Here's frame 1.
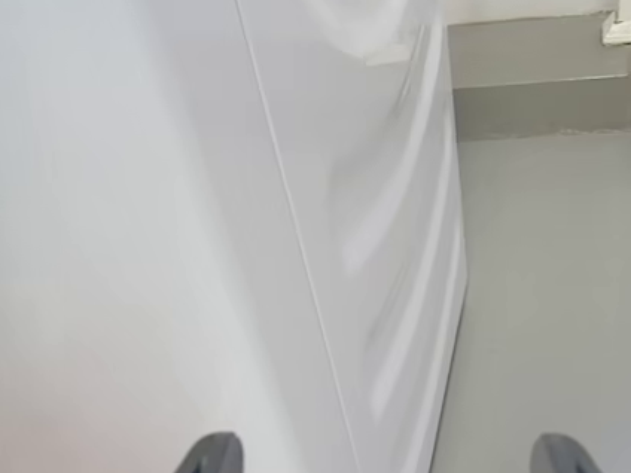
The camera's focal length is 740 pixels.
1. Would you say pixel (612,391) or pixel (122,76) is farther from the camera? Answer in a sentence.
It's pixel (612,391).
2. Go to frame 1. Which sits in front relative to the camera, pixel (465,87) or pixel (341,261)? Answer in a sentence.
I'd say pixel (341,261).
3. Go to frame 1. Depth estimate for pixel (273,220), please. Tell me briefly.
Close to 24.9 cm.
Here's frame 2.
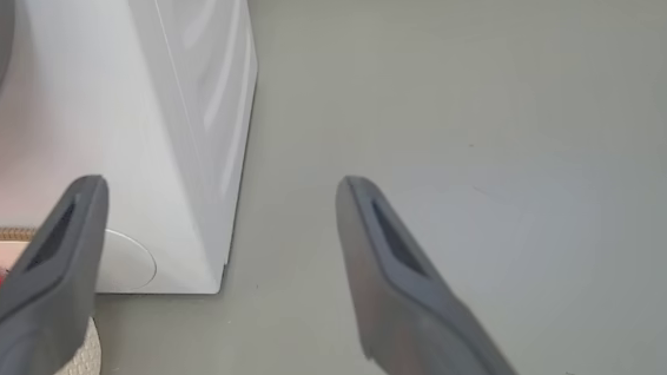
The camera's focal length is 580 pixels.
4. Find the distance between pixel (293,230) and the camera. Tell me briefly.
Roughly 63.0 cm from the viewpoint.
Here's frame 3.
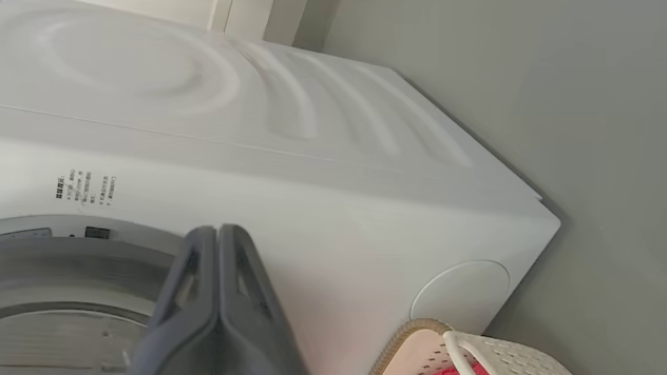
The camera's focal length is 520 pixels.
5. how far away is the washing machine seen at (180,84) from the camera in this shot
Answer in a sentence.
It's 52.2 cm away.
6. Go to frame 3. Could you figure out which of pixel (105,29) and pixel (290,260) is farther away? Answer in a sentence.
Pixel (105,29) is the farther one.
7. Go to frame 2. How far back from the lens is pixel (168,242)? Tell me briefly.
Maybe 49.5 cm.
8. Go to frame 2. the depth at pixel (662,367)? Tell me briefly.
Looks like 51.2 cm.
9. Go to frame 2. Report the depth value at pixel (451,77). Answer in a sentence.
I'd say 80.0 cm.
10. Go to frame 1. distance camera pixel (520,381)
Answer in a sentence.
That's 57.4 cm.
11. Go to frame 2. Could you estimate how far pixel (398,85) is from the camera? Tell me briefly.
79.6 cm, roughly.
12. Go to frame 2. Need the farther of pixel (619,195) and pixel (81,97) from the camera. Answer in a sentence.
The farther one is pixel (619,195).
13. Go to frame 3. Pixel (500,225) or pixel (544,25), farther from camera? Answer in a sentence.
I'd go with pixel (544,25).
